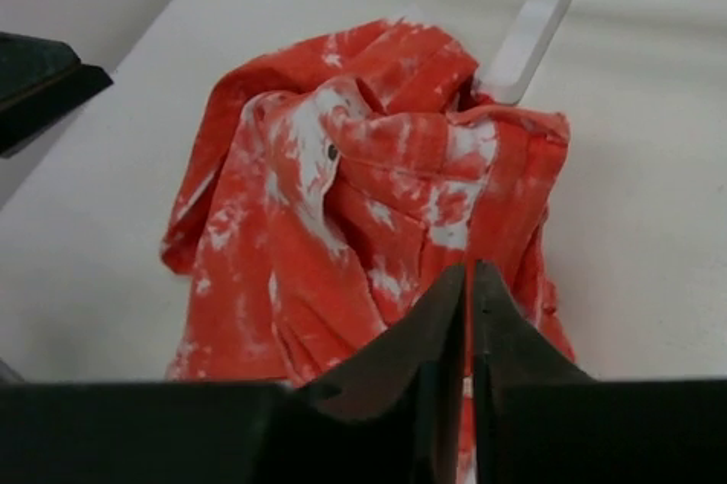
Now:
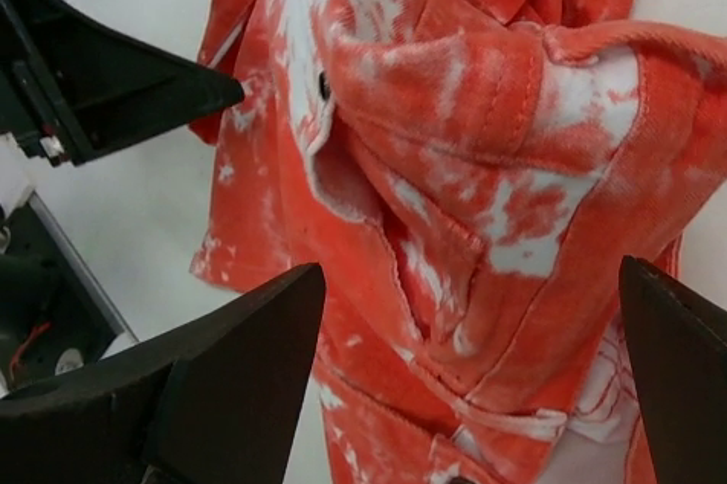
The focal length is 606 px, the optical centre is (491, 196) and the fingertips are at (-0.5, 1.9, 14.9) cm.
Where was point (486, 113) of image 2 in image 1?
[422, 149]
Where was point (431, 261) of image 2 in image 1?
[390, 272]
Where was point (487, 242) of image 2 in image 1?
[428, 224]
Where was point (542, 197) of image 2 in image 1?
[454, 197]
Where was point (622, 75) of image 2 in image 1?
[487, 130]
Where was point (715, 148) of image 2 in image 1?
[541, 166]
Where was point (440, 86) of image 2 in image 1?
[399, 136]
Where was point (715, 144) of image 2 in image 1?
[540, 164]
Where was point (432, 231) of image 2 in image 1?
[395, 230]
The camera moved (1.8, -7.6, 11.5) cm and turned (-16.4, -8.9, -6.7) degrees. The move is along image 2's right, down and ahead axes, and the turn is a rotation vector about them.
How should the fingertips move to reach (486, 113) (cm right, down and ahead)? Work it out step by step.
In image 1: (422, 149)
Lens distortion: small
Without the rotation = (422, 149) rotated by (16.4, 8.9, 6.7) degrees = (532, -37)
Parallax in y = -37 - 113 = -150 px
Pixels from centre = -37 - 196 = -233 px
Depth = (focal length * move down - pixels from centre * move ahead) / parallax = (606 * (-7.6) - (-233) * 11.5) / (-150) = (-4605.6 - (-2679.5)) / (-150) = -1926.1 / (-150) = 12.8 cm
Right of the camera = (x - centre x) * depth / focal length = (486 - 491) * 12.8 / 606 = -0.1 cm
Down from the camera = (y - centre y) * depth / focal length = (113 - 196) * 12.8 / 606 = -1.8 cm
From the fingertips = (right, down, depth) - fingertips = (-0.1, -1.8, 12.8) - (-0.5, 1.9, 14.9) = (0.4, -3.7, -2.1) cm
Would the fingertips close on that exact spot? no
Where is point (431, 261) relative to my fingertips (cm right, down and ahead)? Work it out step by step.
In image 1: (390, 272)
Lens distortion: small
Without the rotation = (390, 272) rotated by (16.4, 8.9, 6.7) degrees = (487, 91)
Parallax in y = 91 - 261 = -170 px
Pixels from centre = 91 - 196 = -105 px
Depth = (focal length * move down - pixels from centre * move ahead) / parallax = (606 * (-7.6) - (-105) * 11.5) / (-170) = (-4605.6 - (-1207.5)) / (-170) = -3398.1 / (-170) = 20.0 cm
Right of the camera = (x - centre x) * depth / focal length = (431 - 491) * 20.0 / 606 = -2.0 cm
Down from the camera = (y - centre y) * depth / focal length = (261 - 196) * 20.0 / 606 = 2.1 cm
From the fingertips = (right, down, depth) - fingertips = (-2.0, 2.1, 20.0) - (-0.5, 1.9, 14.9) = (-1.5, 0.2, 5.1) cm
Would the fingertips close on that exact spot? no
